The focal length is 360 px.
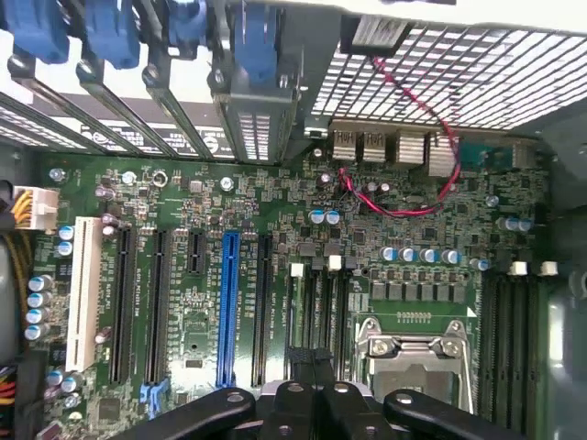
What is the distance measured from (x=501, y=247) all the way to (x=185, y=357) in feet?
0.703

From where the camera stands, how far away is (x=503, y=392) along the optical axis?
23.0cm

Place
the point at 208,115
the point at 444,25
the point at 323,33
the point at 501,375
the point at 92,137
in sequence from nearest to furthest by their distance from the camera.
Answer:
1. the point at 444,25
2. the point at 323,33
3. the point at 208,115
4. the point at 92,137
5. the point at 501,375

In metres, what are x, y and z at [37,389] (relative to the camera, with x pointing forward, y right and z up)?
(0.200, -0.143, -0.092)

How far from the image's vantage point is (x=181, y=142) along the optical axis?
0.605ft

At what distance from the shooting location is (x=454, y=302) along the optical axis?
0.746 feet

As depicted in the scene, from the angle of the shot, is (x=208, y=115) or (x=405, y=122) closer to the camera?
(x=208, y=115)

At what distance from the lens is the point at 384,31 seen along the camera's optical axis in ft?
0.289

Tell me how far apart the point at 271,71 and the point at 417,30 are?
46mm

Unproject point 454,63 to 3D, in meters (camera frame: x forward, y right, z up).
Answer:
(0.128, 0.058, 0.058)

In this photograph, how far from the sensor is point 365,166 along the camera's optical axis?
230 millimetres

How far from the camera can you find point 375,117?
19.1 cm

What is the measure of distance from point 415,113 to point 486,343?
0.156 meters

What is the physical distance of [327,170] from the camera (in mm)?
229

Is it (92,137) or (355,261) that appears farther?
(355,261)

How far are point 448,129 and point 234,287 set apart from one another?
0.146m

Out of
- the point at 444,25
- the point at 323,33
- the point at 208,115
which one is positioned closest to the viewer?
the point at 444,25

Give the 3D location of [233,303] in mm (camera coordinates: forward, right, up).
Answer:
(217, -36, -48)

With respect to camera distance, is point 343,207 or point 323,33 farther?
point 343,207

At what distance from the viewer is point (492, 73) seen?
13.4 centimetres

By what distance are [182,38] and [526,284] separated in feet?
0.790

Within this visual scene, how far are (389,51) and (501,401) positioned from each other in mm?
235

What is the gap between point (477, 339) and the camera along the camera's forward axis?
0.234 meters
